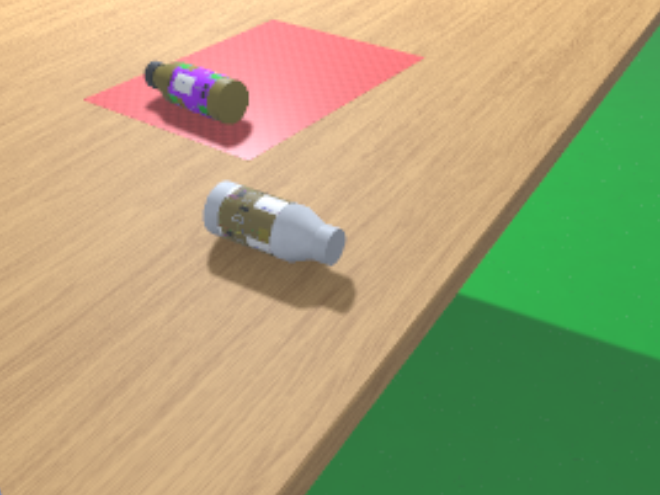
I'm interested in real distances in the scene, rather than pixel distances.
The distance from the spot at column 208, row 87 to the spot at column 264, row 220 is 10.4 inches.
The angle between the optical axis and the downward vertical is 55°.
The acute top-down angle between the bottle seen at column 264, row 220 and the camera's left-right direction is 33°.
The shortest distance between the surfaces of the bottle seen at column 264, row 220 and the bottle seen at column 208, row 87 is 6.9 inches.
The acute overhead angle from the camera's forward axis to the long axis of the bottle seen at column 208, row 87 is 49°.
